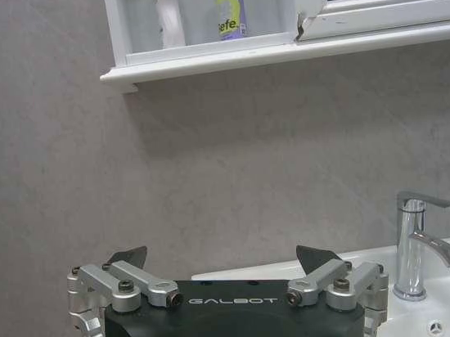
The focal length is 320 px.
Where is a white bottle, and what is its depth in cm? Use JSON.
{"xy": [165, 4], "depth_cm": 50.6}
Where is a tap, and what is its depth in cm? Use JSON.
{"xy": [412, 239], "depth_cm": 54.3}
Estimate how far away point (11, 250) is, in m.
0.633
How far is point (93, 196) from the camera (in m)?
0.619
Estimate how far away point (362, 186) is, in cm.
62.3
